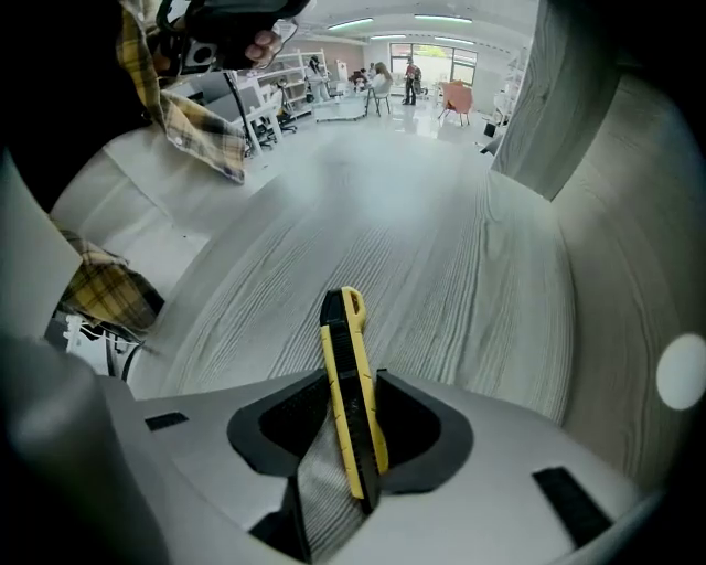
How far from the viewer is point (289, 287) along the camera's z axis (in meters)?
0.14

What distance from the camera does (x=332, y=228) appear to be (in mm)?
170

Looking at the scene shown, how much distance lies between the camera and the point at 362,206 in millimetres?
182

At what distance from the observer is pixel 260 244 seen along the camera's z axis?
17.2 cm

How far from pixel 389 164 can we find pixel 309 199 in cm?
13.9

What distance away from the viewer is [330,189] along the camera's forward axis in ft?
0.67

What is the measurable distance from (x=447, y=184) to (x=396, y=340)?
0.722ft

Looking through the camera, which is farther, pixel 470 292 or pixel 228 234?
pixel 228 234

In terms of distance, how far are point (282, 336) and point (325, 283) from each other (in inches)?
2.25

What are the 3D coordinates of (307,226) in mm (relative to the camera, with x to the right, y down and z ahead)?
(-50, -65, 175)

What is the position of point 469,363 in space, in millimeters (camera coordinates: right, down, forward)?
(88, 59, 103)

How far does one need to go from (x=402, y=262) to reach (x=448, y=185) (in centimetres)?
15.3

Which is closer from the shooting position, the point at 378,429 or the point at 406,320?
the point at 378,429

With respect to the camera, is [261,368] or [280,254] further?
[280,254]

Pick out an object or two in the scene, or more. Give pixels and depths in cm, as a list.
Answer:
- knife (351, 396): 10.0 cm

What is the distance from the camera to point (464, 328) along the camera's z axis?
11.5 centimetres

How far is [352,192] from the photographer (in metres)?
0.20

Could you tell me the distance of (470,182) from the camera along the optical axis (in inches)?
7.66
